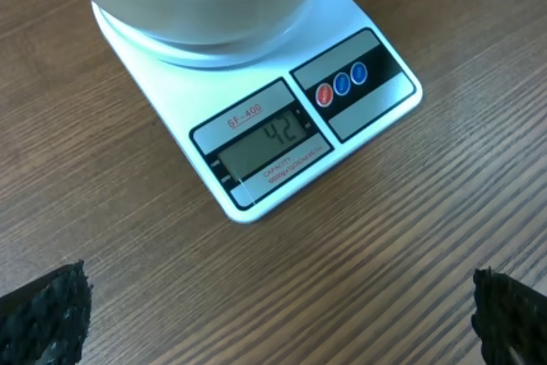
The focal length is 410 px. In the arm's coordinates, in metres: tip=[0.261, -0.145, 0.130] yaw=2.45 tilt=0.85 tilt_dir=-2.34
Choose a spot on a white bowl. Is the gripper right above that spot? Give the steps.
White bowl: at (195, 18)
Going straight down, the gripper lands at: (264, 305)
Gap right in the picture ≈ -0.039 m
Gap up in the picture ≈ 0.119 m
Picture right, in the arm's axes = (cos(yaw), sin(yaw)) = (cos(2.45), sin(2.45)) = (-0.770, 0.638)
Picture up, in the arm's axes = (-sin(yaw), cos(yaw)) = (-0.638, -0.770)
Move = gap right × picture right + gap up × picture up = -0.039 × (-0.770, 0.638) + 0.119 × (-0.638, -0.770) = (-0.046, -0.117) m
New position = tip + move = (0.261, -0.145) + (-0.046, -0.117) = (0.215, -0.262) m
Length of the move = √((-0.046)² + (-0.117)²) = 0.126 m
Lined up (within 0.02 m)? 0.126 ≥ 0.02, so no
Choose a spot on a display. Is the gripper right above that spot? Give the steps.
Display: at (277, 135)
Going straight down, the gripper lands at: (264, 305)
Gap right in the picture ≈ 0.004 m
Gap up in the picture ≈ 0.094 m
Picture right, in the arm's axes = (cos(yaw), sin(yaw)) = (cos(2.45), sin(2.45)) = (-0.770, 0.638)
Picture up, in the arm's axes = (-sin(yaw), cos(yaw)) = (-0.638, -0.770)
Move = gap right × picture right + gap up × picture up = 0.004 × (-0.770, 0.638) + 0.094 × (-0.638, -0.770) = (-0.063, -0.070) m
New position = tip + move = (0.261, -0.145) + (-0.063, -0.070) = (0.198, -0.215) m
Length of the move = √((-0.063)² + (-0.070)²) = 0.094 m
Lined up (within 0.02 m)? 0.094 ≥ 0.02, so no
